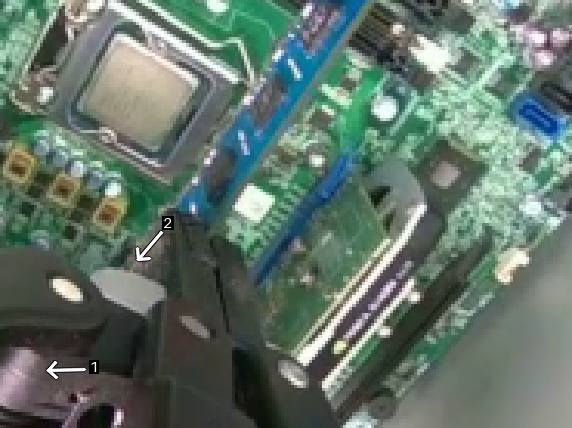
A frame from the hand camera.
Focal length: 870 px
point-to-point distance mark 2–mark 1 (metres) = 0.056
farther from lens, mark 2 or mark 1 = mark 2
